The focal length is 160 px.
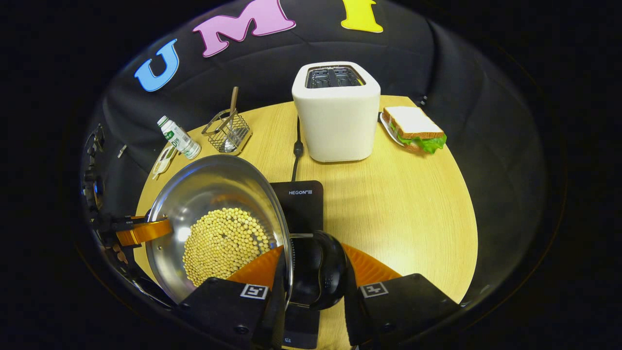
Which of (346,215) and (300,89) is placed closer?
(300,89)

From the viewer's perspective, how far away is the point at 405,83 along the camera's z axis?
469 millimetres

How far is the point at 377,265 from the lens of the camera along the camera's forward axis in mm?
89

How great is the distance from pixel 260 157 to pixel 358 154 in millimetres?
223

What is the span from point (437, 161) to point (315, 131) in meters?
0.256

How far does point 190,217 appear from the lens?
20.1cm

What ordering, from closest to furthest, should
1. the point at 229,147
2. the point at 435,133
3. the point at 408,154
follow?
the point at 435,133
the point at 408,154
the point at 229,147

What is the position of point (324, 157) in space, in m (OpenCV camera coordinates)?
(0.022, -0.042, 0.274)

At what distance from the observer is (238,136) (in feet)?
1.181

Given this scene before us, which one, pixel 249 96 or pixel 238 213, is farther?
pixel 249 96

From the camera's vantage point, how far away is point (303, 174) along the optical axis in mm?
296

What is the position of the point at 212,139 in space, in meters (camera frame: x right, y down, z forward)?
(-0.252, -0.113, 0.330)

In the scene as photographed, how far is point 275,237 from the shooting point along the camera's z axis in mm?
171

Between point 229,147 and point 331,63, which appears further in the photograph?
point 229,147

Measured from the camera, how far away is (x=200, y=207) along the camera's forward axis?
8.17 inches

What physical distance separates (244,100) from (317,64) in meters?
0.453

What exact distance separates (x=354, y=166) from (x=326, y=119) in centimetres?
12.3

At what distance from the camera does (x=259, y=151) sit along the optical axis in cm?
36.3

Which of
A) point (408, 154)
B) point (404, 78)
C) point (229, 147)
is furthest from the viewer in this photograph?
point (404, 78)

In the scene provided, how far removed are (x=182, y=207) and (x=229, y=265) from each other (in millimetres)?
136

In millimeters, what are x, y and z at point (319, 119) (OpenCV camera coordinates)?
(10, -88, 194)

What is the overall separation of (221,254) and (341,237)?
0.591 feet

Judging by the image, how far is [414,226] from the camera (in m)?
0.197
